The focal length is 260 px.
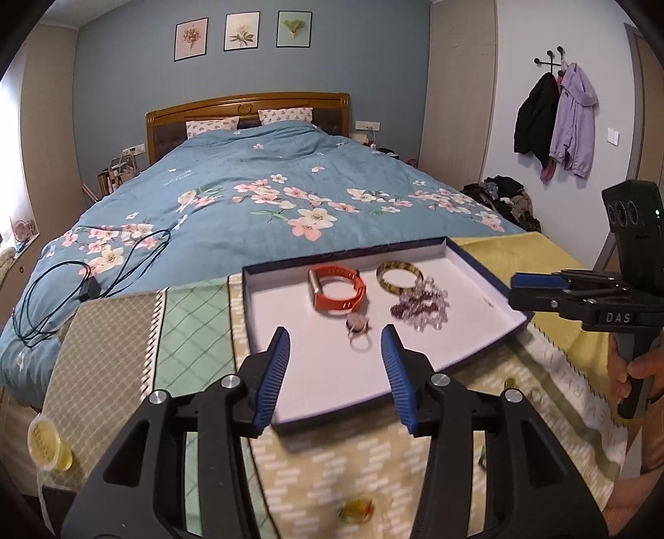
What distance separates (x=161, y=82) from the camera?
4.435ft

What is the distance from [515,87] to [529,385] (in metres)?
2.058

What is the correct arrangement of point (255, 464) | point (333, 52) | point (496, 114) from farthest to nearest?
1. point (333, 52)
2. point (496, 114)
3. point (255, 464)

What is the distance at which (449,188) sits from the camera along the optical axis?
3.382 feet

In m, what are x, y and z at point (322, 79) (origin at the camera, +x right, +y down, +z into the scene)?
(-0.113, -1.651, 1.808)

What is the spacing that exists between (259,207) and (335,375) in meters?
0.477

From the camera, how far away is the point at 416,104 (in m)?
2.146

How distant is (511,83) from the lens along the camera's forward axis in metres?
1.167

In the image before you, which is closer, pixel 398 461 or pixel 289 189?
pixel 398 461

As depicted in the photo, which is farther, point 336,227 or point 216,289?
point 336,227

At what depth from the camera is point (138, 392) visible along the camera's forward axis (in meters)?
0.159

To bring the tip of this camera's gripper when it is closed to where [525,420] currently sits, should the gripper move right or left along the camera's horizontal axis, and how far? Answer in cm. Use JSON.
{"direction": "right", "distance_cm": 5.6}

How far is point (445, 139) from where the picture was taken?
80.65 inches

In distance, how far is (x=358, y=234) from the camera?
0.557m

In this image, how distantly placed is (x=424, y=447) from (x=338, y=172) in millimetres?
1097

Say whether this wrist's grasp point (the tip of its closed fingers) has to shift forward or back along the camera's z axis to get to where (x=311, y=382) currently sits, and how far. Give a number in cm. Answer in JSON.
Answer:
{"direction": "forward", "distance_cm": 6.9}

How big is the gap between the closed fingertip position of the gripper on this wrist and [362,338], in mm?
119

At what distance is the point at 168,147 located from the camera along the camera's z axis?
5.344ft

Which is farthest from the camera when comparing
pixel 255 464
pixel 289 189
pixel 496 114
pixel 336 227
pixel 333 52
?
pixel 333 52

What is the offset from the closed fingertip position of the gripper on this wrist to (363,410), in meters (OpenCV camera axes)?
(0.022, 0.074, 0.041)

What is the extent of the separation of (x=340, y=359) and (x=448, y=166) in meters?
2.413

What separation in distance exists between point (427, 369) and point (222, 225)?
52.4 cm

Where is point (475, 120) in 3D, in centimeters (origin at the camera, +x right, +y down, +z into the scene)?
(117.6, -123.2, 164.5)

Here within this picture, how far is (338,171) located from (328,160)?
0.167 meters

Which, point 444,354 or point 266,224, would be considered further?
point 266,224

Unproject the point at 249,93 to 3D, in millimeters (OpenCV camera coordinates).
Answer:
(-722, -1472, 1705)

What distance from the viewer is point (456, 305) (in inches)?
11.20
